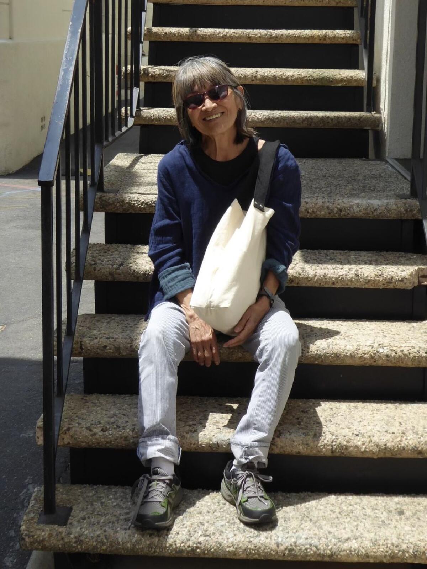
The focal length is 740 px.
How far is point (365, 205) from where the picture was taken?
3.14m

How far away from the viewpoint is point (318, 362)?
8.67 ft

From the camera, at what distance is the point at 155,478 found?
2.26 meters

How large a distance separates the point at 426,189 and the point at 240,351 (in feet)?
3.62

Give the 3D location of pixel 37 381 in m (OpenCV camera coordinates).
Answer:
(-0.85, 0.47, 3.60)

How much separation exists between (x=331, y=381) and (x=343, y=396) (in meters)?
0.08

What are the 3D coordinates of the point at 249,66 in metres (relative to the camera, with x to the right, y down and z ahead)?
(0.21, -1.31, 4.45)

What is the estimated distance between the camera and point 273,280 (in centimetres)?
258

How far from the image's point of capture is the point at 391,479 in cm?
248

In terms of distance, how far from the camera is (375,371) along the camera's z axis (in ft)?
8.89

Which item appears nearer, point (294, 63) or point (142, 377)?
point (142, 377)

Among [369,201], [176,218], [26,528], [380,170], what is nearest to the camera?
[26,528]

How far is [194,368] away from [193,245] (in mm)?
447

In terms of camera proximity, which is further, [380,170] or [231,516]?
[380,170]

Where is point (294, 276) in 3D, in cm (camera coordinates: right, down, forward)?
(31, -3, 290)

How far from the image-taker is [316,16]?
182 inches

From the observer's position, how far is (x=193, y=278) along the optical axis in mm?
2578

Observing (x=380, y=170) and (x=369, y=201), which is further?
(x=380, y=170)

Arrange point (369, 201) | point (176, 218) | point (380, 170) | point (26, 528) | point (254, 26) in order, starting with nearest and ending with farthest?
1. point (26, 528)
2. point (176, 218)
3. point (369, 201)
4. point (380, 170)
5. point (254, 26)

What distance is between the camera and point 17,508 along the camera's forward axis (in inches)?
102

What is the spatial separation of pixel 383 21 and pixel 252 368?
2636 millimetres

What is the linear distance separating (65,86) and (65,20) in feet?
33.6

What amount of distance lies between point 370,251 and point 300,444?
1.13m
